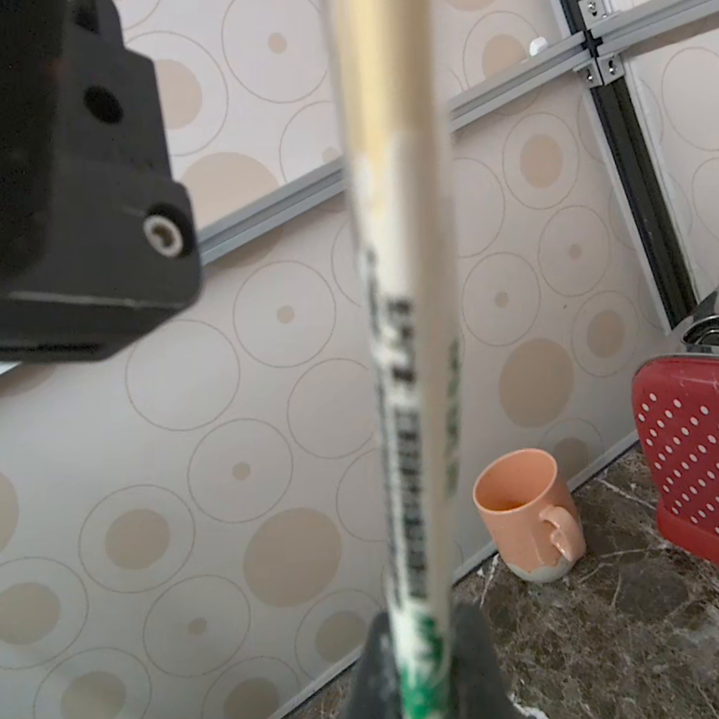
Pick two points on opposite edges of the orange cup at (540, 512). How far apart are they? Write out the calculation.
Actual span ~ 8.4 cm
Edges: (492, 536), (571, 497)
Apparent span = sqrt((571 - 492)**2 + (536 - 497)**2) = 88 px
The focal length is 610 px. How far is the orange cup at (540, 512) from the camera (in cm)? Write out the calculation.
Depth = focal length * actual span / apparent span = 610 * 8.4 / 88 = 58.2 cm
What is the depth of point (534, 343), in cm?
74.1
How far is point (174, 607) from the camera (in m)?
0.627
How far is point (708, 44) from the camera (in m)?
0.591
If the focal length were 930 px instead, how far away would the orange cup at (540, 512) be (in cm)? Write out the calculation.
Depth = focal length * actual span / apparent span = 930 * 8.4 / 88 = 88.8 cm
